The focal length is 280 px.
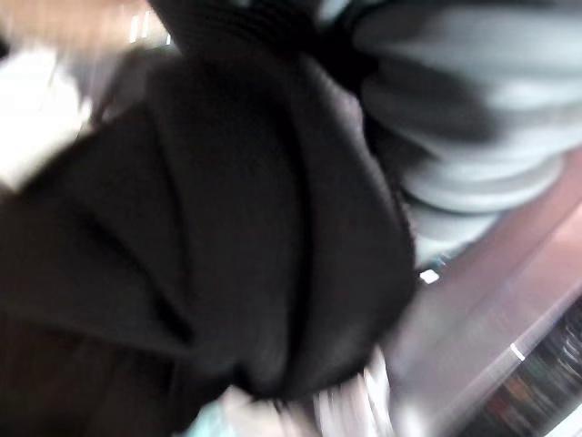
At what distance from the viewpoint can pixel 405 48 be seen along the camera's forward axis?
0.05 meters

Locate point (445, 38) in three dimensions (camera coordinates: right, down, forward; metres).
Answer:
(0.027, -0.036, 0.052)

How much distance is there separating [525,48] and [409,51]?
2.0 cm

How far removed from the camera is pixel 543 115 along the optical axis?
6.2cm

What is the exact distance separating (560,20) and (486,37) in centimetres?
1.2

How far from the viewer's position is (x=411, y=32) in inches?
2.00

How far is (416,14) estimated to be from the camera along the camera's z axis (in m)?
0.05

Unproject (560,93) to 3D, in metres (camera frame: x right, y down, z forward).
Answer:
(0.054, -0.029, 0.058)

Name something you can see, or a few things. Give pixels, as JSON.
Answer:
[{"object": "black cloth", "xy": [210, 256]}]

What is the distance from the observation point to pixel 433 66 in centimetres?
6.0

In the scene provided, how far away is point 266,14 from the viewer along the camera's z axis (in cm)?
6.1

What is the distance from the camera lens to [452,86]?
62 mm

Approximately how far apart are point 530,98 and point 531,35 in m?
0.01

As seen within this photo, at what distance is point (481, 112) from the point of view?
0.06 metres
